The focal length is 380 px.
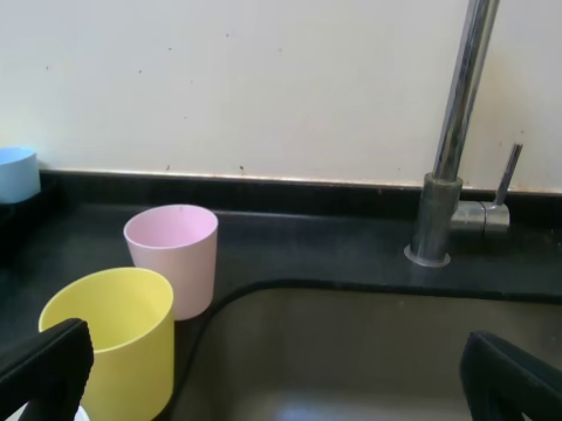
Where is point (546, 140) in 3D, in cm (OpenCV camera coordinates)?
(31.3, -8.2, 45.1)

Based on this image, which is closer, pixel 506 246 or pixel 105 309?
pixel 105 309

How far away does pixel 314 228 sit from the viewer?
46.6 cm

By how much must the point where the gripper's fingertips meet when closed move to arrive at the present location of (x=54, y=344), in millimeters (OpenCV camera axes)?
(-49, -3, -17)

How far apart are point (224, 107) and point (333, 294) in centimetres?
26.0

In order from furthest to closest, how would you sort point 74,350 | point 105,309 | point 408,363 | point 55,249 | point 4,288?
point 55,249 > point 4,288 > point 408,363 > point 105,309 > point 74,350

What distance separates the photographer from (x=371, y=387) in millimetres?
278

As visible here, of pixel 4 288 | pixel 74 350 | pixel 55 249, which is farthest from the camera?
pixel 55 249

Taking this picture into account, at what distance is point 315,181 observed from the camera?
490 millimetres

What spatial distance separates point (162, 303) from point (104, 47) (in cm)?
34.7

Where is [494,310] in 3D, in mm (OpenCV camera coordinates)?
(196, 92, 349)

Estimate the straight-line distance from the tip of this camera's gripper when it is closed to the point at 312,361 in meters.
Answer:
0.218

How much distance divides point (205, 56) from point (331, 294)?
0.303 m

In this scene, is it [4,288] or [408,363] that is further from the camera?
[4,288]

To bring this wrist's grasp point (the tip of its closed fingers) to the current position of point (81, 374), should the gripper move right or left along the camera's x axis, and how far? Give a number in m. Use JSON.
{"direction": "left", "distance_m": 0.048}

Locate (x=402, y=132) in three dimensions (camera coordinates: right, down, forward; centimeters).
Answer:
(14.7, -9.4, 46.4)

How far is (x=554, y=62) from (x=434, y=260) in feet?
0.834

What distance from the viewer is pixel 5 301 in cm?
34.5

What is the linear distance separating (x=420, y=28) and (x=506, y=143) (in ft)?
0.561

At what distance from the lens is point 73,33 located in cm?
44.4

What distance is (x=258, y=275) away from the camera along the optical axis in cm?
38.2

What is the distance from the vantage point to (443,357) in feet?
0.992

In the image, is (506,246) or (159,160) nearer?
(506,246)

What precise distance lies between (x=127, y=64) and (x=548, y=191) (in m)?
0.536

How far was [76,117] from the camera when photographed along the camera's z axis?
48.8 cm

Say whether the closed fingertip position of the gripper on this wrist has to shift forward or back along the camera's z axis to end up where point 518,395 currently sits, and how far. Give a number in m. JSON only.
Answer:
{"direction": "back", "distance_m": 0.025}

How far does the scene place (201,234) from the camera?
0.339 metres
